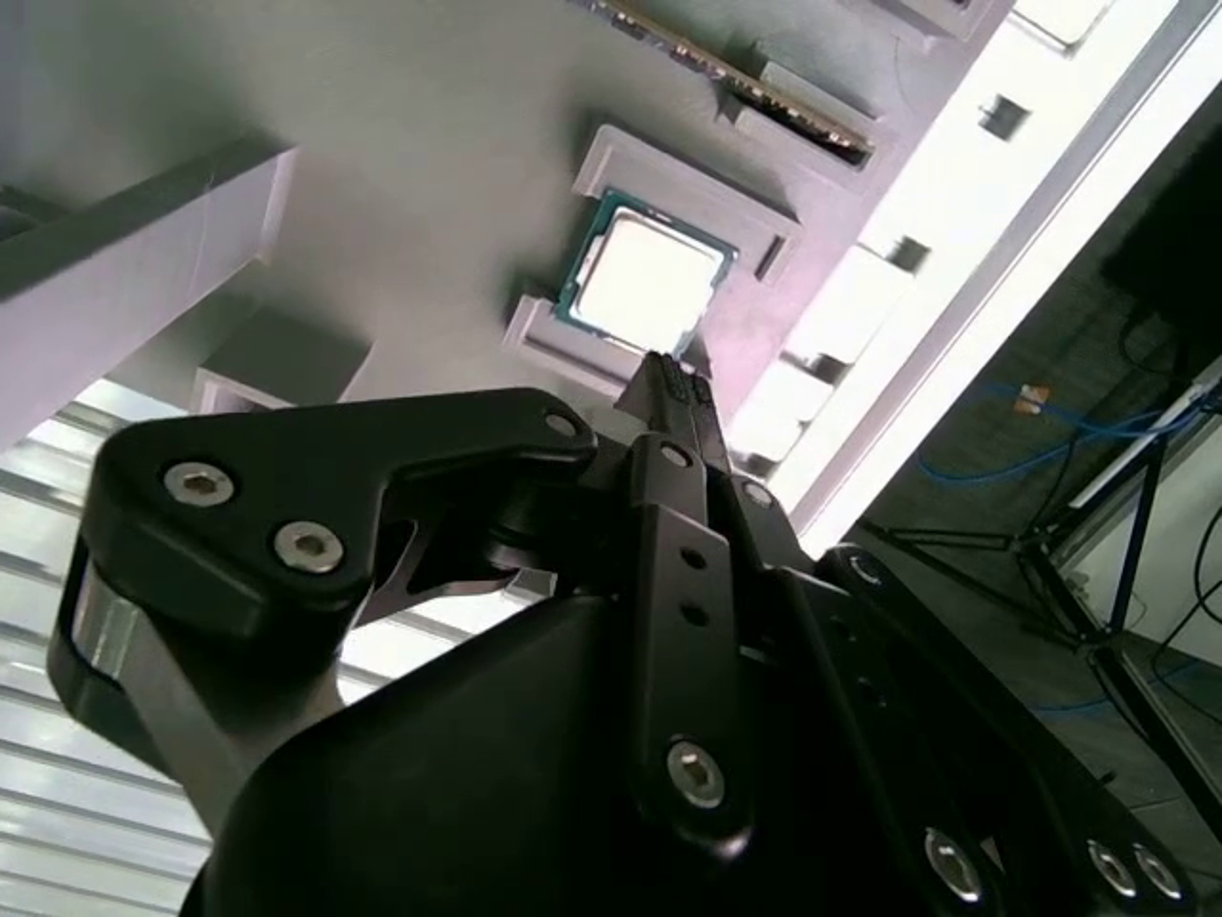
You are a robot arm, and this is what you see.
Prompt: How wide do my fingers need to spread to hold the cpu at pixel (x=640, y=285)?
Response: I'd estimate 0.036 m.

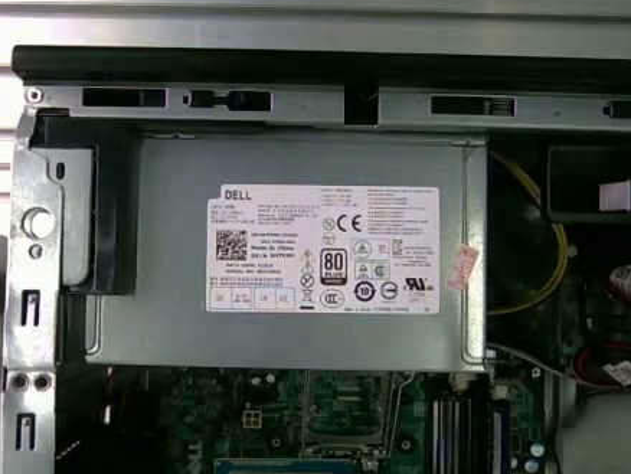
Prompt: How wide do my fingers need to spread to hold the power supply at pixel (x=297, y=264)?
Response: I'd estimate 0.078 m.

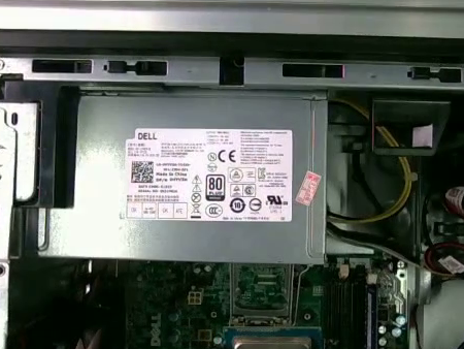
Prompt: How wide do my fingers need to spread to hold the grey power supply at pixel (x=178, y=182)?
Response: I'd estimate 0.078 m.

